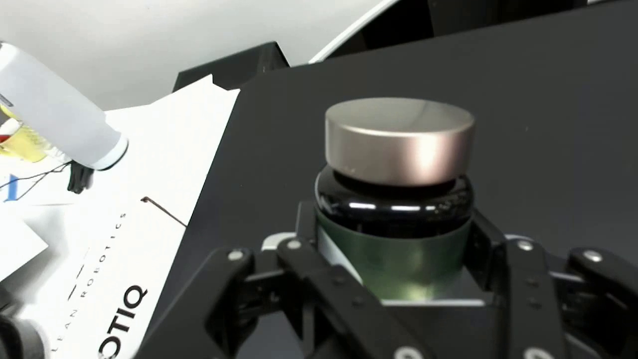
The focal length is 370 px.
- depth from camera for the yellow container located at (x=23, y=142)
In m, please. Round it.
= 0.85
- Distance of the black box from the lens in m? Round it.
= 1.31
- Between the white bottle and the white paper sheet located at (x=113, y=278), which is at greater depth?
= white bottle
